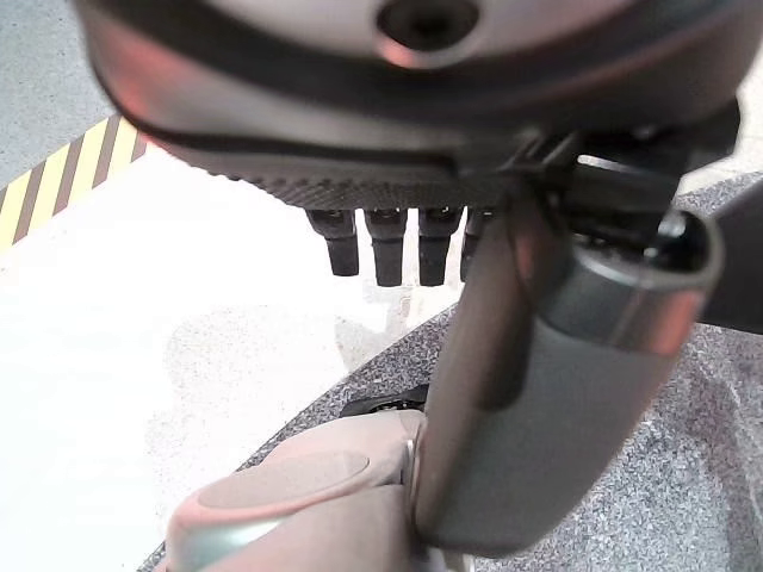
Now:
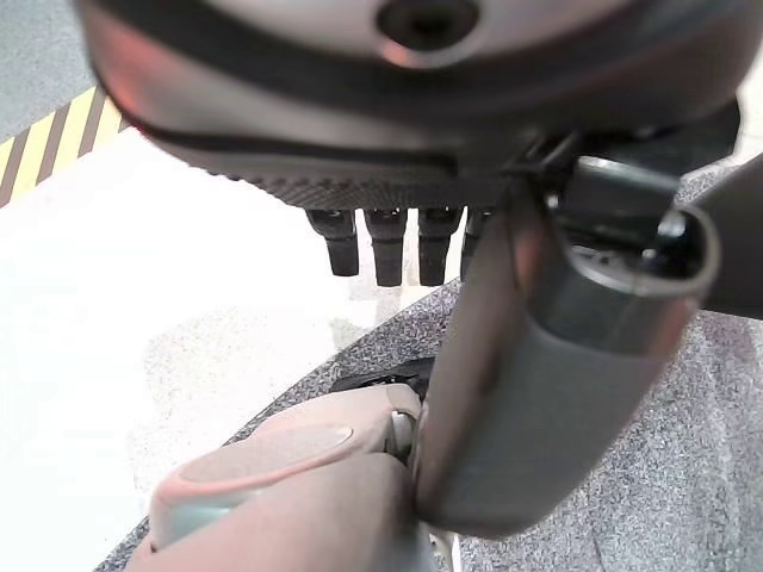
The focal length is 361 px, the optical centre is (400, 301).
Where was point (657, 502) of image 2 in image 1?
[681, 525]
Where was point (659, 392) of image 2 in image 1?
[681, 409]
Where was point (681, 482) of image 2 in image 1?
[706, 503]
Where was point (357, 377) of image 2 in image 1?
[368, 400]
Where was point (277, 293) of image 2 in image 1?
[286, 316]
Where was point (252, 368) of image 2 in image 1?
[263, 392]
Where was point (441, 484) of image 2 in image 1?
on the gripper
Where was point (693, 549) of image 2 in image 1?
out of view
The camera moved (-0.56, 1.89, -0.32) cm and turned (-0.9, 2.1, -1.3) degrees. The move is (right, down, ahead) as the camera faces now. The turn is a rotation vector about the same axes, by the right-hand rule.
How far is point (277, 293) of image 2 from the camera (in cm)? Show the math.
Match in image 1: (286, 316)
Lens distortion: small
Corrected for the turn = (286, 316) rotated by (0.9, -2.1, 1.3) degrees = (271, 308)
Disparity in y = 308 − 293 = 15 px
Pixels from centre = 308 − 301 = 7 px
Depth = (focal length × move down − pixels from centre × move ahead) ÷ disparity = (361 × 1.89 − 7 × (-0.32)) ÷ 15 = (682.29 − (-2.24)) ÷ 15 = 684.53 ÷ 15 = 45.6 cm
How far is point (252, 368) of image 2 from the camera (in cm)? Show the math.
Match in image 1: (263, 392)
Lens distortion: small
Corrected for the turn = (263, 392) rotated by (0.9, -2.1, 1.3) degrees = (246, 384)
Disparity in y = 384 − 368 = 16 px
Pixels from centre = 384 − 301 = 83 px
Depth = (focal length × move down − pixels from centre × move ahead) ÷ disparity = (361 × 1.89 − 83 × (-0.32)) ÷ 16 = (682.29 − (-26.56)) ÷ 16 = 708.85 ÷ 16 = 44.3 cm
